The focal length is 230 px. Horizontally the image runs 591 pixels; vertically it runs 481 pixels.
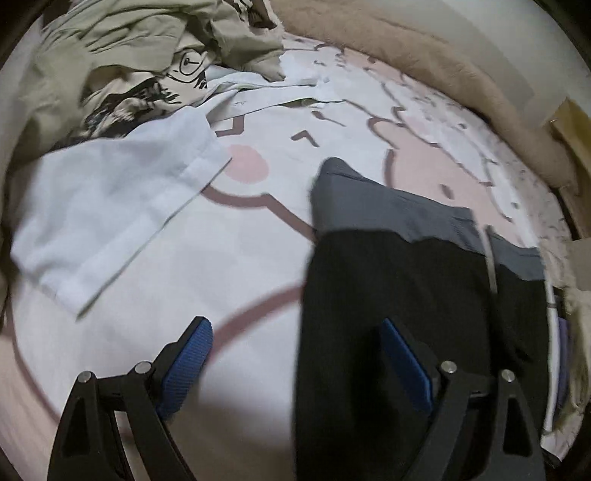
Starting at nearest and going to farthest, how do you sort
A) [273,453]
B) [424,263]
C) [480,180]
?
[273,453] → [424,263] → [480,180]

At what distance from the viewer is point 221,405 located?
9.1 cm

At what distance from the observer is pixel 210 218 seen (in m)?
0.145

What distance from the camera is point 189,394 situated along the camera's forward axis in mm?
89

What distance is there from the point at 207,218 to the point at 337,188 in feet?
0.310

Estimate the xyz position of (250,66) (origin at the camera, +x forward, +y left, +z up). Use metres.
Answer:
(0.224, 0.054, 0.215)

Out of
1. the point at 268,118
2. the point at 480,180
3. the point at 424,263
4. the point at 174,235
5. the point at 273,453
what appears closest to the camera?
the point at 273,453

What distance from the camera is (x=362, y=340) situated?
0.117 metres

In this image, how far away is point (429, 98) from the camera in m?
0.478

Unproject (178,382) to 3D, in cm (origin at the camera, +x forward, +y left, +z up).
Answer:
(6.8, 4.5, -5.3)

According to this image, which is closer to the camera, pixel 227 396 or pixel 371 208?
pixel 227 396

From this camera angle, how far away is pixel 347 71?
37.0 cm

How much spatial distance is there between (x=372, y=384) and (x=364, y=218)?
110 mm

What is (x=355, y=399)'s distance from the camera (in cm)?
9.9

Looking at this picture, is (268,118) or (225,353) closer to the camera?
(225,353)

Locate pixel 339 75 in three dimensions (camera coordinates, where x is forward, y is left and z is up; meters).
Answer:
(0.339, -0.080, 0.299)

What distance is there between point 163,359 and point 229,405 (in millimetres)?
46

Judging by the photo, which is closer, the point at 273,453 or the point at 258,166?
the point at 273,453

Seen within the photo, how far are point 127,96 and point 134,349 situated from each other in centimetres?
17.9

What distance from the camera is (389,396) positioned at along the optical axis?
0.321 feet

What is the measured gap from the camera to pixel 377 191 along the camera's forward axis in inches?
7.07

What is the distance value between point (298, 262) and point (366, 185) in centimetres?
8.7

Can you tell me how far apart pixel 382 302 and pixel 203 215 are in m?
0.126
